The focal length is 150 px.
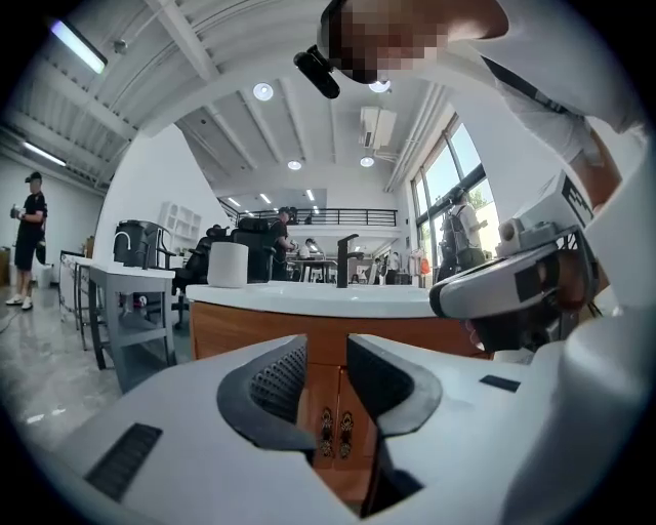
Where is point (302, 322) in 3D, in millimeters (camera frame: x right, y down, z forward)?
(-39, 99, 238)

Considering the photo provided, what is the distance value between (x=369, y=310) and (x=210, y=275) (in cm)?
33.5

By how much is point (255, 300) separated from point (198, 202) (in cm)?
423.2

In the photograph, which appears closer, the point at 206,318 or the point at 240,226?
the point at 206,318

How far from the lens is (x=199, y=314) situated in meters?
0.24

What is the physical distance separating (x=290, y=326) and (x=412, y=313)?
7.97 inches

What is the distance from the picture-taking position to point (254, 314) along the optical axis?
239mm

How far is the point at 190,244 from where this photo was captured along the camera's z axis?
2786 mm

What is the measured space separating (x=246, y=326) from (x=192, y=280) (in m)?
1.33

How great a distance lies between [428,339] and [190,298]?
1.483ft

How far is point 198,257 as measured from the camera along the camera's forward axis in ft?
3.78

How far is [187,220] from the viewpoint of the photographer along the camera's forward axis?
2656mm

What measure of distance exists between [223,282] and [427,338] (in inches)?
16.36

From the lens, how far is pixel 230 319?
0.24m

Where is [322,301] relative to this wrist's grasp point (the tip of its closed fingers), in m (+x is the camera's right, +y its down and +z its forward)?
(-0.015, 0.011, 0.130)

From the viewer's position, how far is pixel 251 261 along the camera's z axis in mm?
1481

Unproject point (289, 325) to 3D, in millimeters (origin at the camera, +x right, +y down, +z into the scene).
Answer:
(-61, 105, 238)

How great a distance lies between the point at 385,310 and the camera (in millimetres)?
235

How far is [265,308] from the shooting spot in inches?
9.46

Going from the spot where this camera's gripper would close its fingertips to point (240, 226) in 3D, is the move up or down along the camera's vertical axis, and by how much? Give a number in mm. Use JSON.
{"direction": "up", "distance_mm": 434}

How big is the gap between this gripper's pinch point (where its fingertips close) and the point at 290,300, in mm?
146

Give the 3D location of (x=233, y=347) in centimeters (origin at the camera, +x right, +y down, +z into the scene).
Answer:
(-17.1, 15.8, 23.6)
